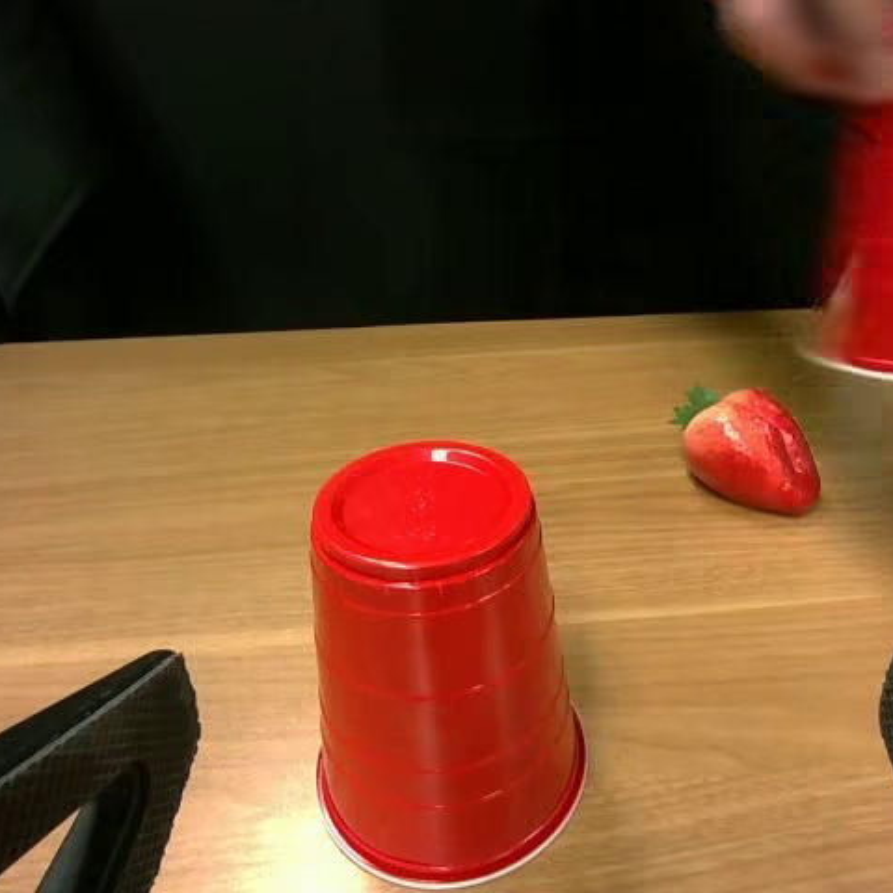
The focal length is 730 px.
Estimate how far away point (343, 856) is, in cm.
22.9
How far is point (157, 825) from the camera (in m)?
0.07
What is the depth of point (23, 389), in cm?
51.5
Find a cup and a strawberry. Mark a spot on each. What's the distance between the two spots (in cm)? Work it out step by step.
Cup: pixel (453, 763), depth ≈ 20.0 cm
Strawberry: pixel (745, 447), depth ≈ 37.0 cm
Difference across the image ≈ 15.6 cm
Depth difference = 37.0 - 20.0 = 17.0 cm
Straight-line distance = √(difference across the image² + depth difference²) = √(15.6² + 17.0²) = 23.1 cm
